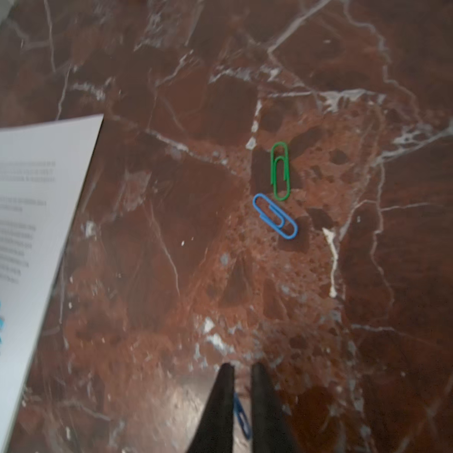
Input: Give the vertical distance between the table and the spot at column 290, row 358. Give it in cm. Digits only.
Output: 0.0
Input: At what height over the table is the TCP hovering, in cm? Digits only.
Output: 1.6
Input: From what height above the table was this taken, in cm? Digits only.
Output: 11.3
